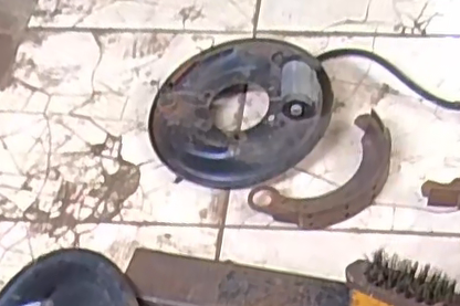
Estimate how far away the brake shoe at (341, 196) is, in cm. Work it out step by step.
Edge pixels: (251, 208), (381, 118)
Physical size parallel to the image plane ≈ 22.1 cm
Size in pixels = sqrt((381 - 251)^2 + (208 - 118)^2) = 158 px
Focal length ≈ 650 px
Distance from the camera = focal length * physical size / size in pixels = 650 * 22.1 / 158 = 90.9 cm
